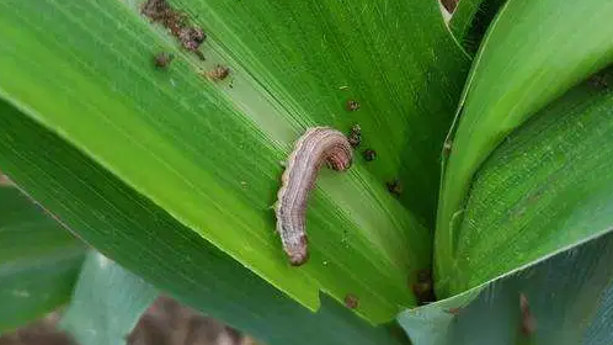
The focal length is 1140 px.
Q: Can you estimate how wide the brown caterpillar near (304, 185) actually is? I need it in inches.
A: 0.2 in
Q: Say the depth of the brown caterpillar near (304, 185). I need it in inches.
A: 8.1 in
